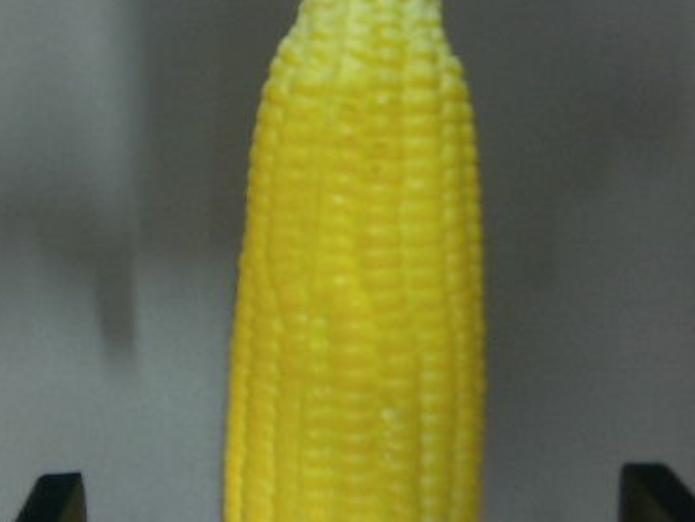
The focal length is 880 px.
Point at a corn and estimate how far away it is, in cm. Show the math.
Position in the image: (355, 411)
Opposite edges: (243, 248), (480, 256)
Span in pixels = √((480 - 243)² + (256 - 248)²) = 237 px
Real span ≈ 4.6 cm
Distance = focal length · real span / span in pixels = 880 · 4.6 / 237 = 17.1 cm
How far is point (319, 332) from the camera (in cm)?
16.2
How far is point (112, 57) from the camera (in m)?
0.19
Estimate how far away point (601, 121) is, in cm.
19.9
